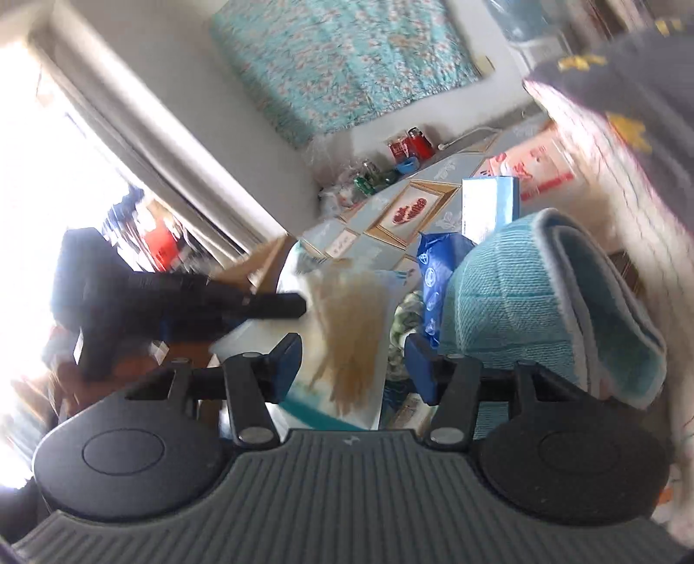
What distance separates the spot at (224, 142) from the camera? Report lengths in m. Answer: 1.66 m.
What's the depth of the spot at (208, 197) in this frame? Report lengths in m. Answer: 1.77 m.
How far from the spot at (163, 50) is the spot at (422, 60)? Report lengths in m. Answer: 1.55 m.
Camera-to-spot at (133, 41) range? Report lengths in m. Answer: 1.23 m.
Depth of the spot at (355, 21) from the viewer? Report lengths in m. Answer: 1.37 m.
Not the pixel distance, the real one: how far is the spot at (249, 274) from the spot at (355, 21)? Report lengths in m. Answer: 1.58 m.
how far away is the spot at (422, 60) from the camera in this shot
Report lengths in m. Answer: 1.43 m.
